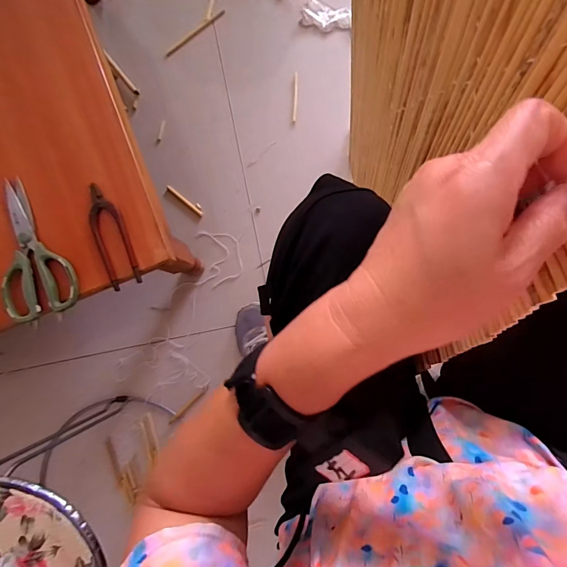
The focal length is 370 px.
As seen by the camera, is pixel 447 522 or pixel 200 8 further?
pixel 200 8

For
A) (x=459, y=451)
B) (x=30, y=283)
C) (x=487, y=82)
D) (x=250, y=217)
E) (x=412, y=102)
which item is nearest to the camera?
(x=487, y=82)

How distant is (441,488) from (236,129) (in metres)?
0.724

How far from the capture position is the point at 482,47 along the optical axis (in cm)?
23.5

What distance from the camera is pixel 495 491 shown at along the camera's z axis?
0.780 feet

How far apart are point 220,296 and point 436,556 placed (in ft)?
1.944

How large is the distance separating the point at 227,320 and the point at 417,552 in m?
0.573

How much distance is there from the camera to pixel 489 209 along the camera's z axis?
0.140 meters

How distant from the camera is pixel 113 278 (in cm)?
52.5

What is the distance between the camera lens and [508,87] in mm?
216

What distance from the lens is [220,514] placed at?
0.257 meters

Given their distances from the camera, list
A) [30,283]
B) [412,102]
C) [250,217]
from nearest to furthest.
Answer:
1. [412,102]
2. [30,283]
3. [250,217]

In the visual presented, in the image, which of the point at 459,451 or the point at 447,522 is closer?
the point at 447,522

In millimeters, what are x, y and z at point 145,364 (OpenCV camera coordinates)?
(-277, 168, 755)

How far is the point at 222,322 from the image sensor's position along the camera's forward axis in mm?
746

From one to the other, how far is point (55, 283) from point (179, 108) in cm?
46.5

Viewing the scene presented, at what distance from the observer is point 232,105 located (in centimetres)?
78.2

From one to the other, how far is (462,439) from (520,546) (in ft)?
0.441

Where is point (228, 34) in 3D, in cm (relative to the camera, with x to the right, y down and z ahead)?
(-11.0, -51.2, 79.0)

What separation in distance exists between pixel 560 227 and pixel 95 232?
0.540m

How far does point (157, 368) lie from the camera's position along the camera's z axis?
75.0 cm

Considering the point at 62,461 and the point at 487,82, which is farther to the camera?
the point at 62,461

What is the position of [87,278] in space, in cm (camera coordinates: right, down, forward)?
(-27.4, -0.5, 53.2)
